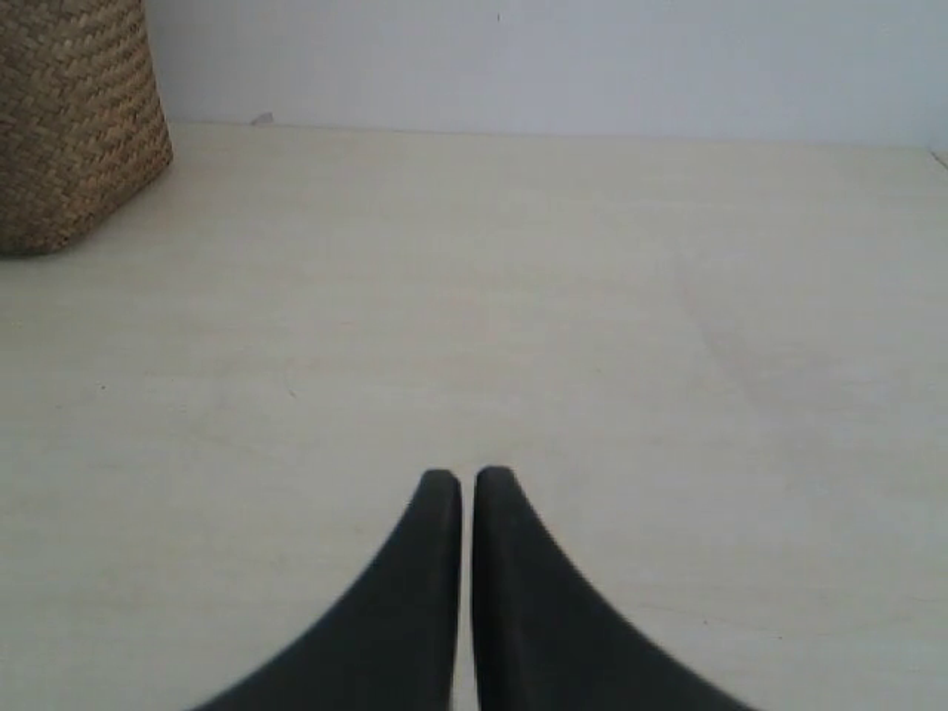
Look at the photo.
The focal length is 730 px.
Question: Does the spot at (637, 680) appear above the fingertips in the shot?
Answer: No.

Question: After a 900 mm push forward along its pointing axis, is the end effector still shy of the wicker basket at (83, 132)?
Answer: No.

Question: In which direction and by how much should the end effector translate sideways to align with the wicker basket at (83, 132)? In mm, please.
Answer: Left by 236 mm.

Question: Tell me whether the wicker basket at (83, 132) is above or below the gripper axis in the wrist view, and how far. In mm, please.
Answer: Up by 24 mm.

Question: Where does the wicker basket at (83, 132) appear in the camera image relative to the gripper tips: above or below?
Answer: Above.

